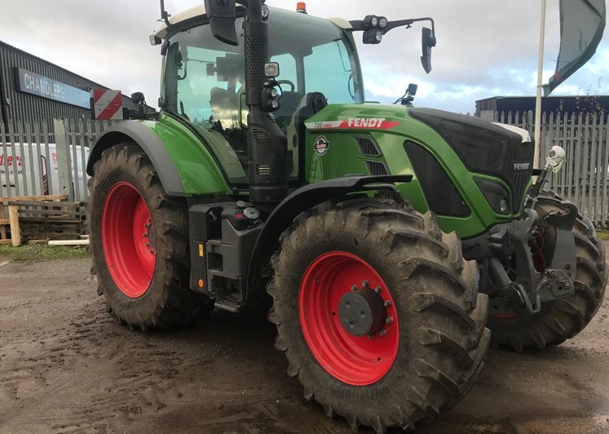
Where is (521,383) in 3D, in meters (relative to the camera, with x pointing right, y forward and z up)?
(1.47, 3.56, -1.12)

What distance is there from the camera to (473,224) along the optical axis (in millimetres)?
3247

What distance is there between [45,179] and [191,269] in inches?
275

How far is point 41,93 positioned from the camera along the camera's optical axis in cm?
1957

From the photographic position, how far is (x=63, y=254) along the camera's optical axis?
8.38 meters

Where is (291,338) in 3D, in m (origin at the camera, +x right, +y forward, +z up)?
(-0.08, 3.18, -0.73)

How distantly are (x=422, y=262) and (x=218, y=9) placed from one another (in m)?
1.80

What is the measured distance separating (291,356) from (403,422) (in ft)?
2.61

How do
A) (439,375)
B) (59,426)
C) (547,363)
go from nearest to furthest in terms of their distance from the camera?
(439,375) < (59,426) < (547,363)

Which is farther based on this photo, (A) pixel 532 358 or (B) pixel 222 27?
(A) pixel 532 358

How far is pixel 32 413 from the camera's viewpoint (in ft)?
10.4

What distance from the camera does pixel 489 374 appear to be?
3688mm

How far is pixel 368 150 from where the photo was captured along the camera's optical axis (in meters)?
3.44

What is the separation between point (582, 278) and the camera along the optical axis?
3834 millimetres

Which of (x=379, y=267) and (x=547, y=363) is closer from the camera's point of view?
(x=379, y=267)

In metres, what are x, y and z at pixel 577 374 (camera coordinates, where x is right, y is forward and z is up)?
(1.93, 3.72, -1.11)

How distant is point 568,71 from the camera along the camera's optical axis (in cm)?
929

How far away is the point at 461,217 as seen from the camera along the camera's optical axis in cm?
325

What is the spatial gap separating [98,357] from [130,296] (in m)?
0.71

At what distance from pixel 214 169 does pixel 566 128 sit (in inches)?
326

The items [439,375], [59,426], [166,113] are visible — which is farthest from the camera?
[166,113]

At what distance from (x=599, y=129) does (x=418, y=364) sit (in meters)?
9.25
